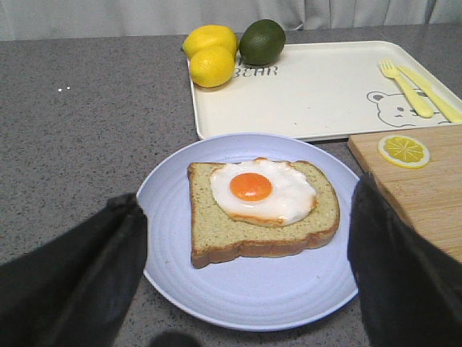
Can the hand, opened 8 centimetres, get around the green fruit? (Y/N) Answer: Y
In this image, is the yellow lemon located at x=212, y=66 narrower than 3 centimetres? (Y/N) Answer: N
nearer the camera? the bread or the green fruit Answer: The bread is nearer.
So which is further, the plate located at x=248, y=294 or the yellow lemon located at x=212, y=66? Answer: The yellow lemon is deeper.
